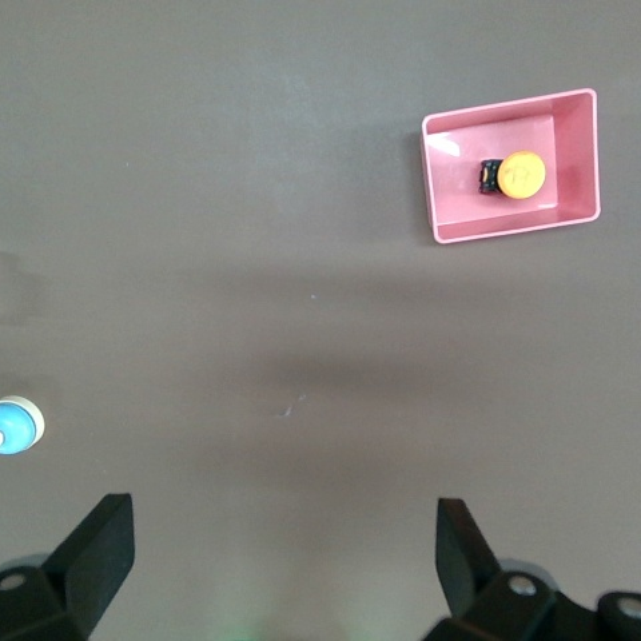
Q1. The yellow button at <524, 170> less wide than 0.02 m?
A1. no

